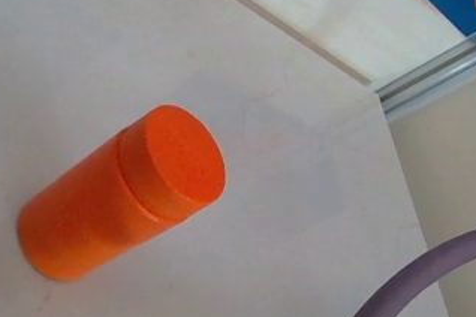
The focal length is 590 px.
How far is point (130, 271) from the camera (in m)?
0.366
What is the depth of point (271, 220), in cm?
50.5
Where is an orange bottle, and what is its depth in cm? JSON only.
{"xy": [156, 172], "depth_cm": 25.0}
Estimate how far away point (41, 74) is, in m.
0.377
